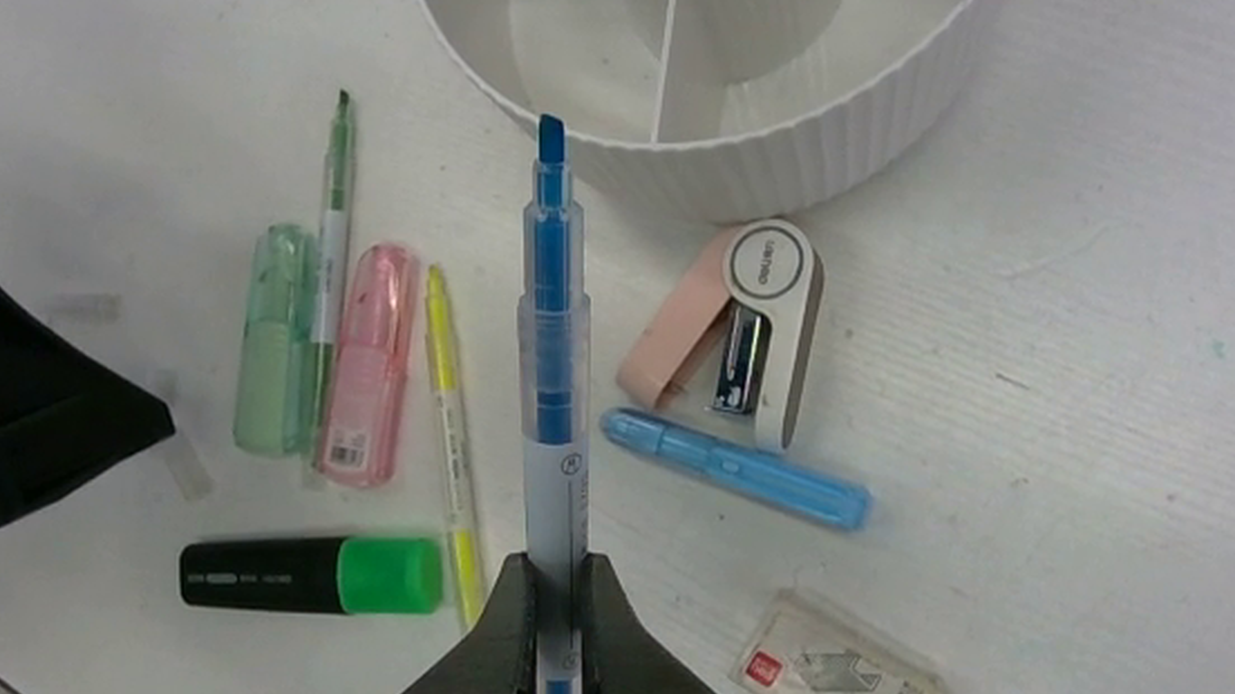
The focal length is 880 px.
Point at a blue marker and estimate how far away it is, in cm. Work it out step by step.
Location: (734, 469)
Edge pixels: (605, 414), (866, 515)
Apparent span = sqrt((866 - 605)^2 + (515 - 414)^2) = 280 px
True span ≈ 8.3 cm
Distance from the camera = focal length * true span / apparent span = 880 * 8.3 / 280 = 26.1 cm
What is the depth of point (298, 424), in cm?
31.8
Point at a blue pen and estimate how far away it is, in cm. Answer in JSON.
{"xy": [551, 368], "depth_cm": 12.4}
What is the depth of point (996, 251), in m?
0.257
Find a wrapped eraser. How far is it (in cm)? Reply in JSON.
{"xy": [840, 666], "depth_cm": 25.3}
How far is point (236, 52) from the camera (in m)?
0.340
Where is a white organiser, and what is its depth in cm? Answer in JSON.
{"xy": [802, 133], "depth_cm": 18.8}
